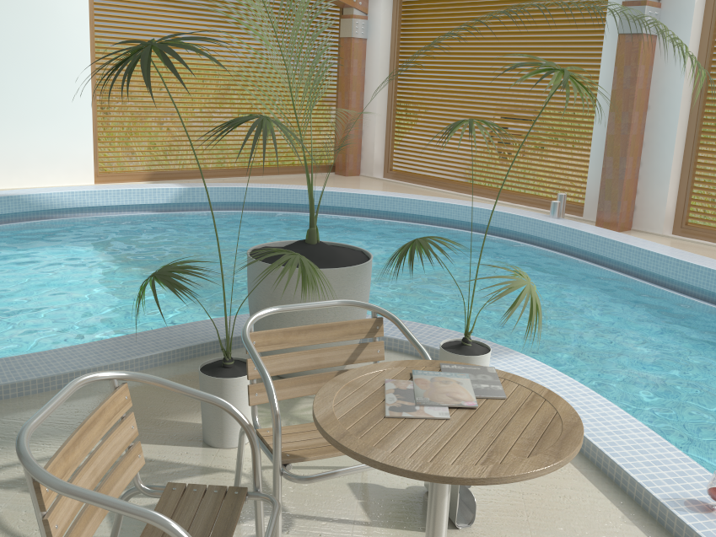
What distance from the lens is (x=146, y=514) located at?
1.59 m

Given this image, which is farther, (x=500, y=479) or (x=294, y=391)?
(x=294, y=391)

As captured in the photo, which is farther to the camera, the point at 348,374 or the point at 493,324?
the point at 493,324

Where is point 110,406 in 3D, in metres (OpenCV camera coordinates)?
(-0.67, 0.37, 2.05)

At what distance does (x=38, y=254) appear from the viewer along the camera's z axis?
24.0ft

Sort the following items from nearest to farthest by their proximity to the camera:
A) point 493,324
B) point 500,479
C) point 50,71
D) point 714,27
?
1. point 500,479
2. point 493,324
3. point 714,27
4. point 50,71

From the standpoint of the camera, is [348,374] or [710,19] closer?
[348,374]

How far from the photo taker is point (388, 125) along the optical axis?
12027 mm

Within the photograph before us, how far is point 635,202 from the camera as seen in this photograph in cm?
861

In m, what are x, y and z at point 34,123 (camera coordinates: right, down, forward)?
(-4.00, -1.80, 9.28)

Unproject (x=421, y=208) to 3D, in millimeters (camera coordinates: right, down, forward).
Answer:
(824, -780, 9707)

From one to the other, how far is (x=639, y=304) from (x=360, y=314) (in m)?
3.67

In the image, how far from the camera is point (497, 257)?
8117mm

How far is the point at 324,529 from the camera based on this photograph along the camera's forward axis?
265 cm

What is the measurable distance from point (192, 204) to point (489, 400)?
27.4 feet

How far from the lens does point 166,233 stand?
8478 mm

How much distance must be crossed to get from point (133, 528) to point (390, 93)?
1007 cm

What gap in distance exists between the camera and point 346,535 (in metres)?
2.63

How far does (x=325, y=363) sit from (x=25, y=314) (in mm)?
3647

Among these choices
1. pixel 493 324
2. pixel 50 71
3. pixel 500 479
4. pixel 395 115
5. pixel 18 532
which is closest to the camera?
pixel 500 479

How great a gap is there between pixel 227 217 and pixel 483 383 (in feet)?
25.6

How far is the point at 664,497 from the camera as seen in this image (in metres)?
2.81

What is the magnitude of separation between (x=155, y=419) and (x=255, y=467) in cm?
137
